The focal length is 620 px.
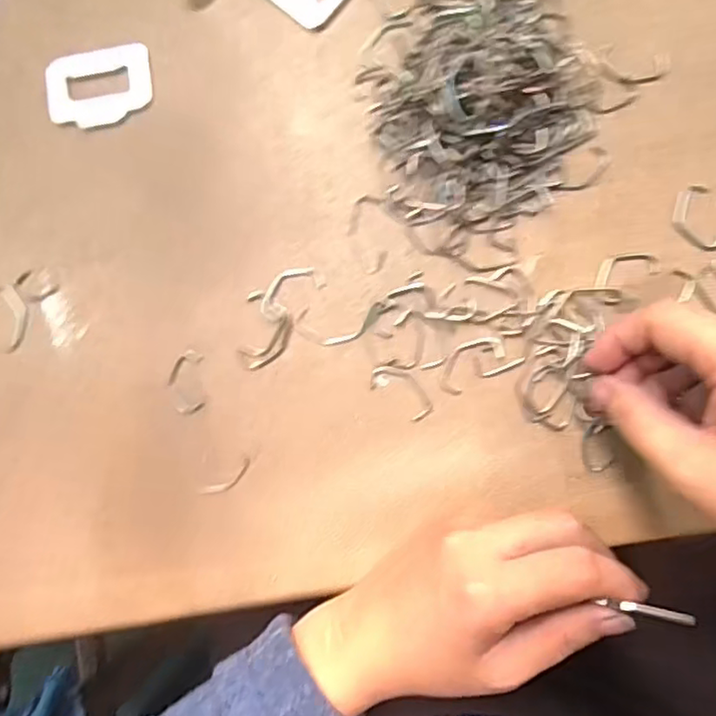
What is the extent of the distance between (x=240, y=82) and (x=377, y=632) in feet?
0.915

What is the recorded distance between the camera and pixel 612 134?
30.4 centimetres

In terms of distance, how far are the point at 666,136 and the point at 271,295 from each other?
0.212m

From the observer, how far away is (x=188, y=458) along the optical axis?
31.8 cm

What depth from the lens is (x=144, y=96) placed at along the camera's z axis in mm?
335

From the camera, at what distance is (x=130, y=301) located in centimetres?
32.9

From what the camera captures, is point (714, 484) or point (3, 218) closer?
point (714, 484)

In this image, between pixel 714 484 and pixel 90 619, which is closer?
pixel 714 484

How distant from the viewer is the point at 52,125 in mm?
340

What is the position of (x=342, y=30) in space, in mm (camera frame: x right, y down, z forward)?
(-8, -170, 323)

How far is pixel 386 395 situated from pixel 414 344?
2.9cm

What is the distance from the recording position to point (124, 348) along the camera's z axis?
32.7 centimetres

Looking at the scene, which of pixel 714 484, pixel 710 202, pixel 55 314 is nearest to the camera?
pixel 714 484

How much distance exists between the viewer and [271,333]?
1.041 feet

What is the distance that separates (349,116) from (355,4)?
5.9 centimetres

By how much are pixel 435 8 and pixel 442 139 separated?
0.237ft

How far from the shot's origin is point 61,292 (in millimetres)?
331

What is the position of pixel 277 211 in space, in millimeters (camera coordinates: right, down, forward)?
(-42, -76, 323)

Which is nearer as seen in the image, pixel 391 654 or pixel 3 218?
pixel 391 654

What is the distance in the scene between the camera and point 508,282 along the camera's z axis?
1.007 ft

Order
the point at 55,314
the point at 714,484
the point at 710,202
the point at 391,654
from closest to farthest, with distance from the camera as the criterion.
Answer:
the point at 714,484, the point at 391,654, the point at 710,202, the point at 55,314

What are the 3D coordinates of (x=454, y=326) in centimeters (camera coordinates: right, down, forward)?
(4.8, -1.6, 30.6)

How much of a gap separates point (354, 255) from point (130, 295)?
4.74 inches
